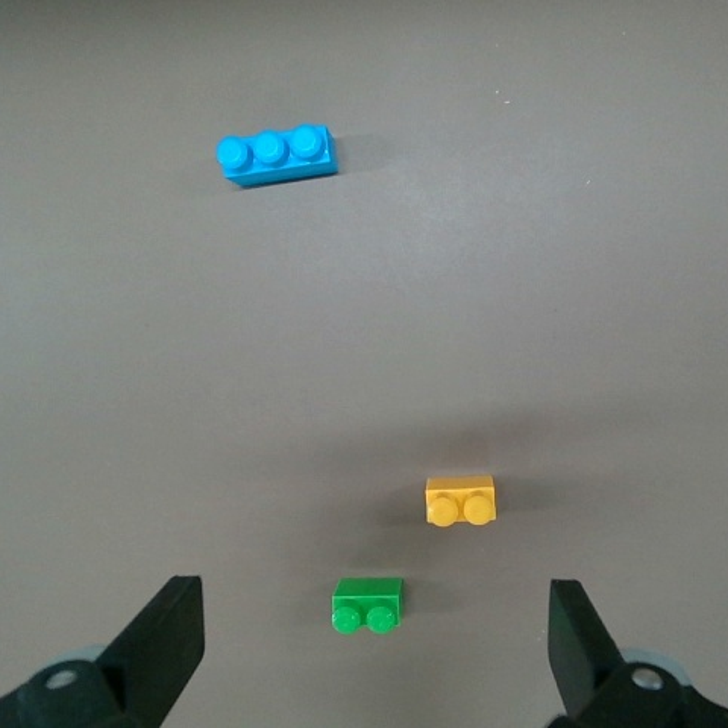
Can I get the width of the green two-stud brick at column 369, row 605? 7 centimetres
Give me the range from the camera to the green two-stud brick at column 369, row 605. 54 centimetres
